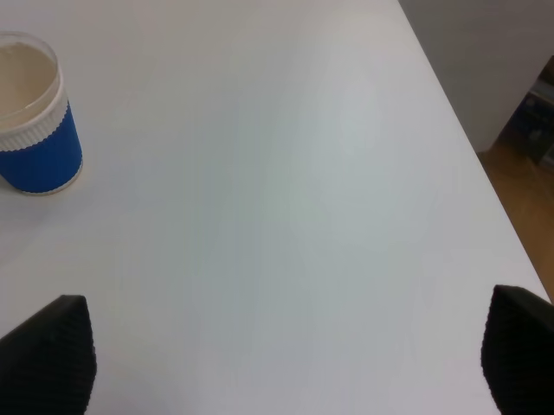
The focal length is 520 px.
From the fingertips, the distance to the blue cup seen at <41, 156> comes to 29.5 cm.
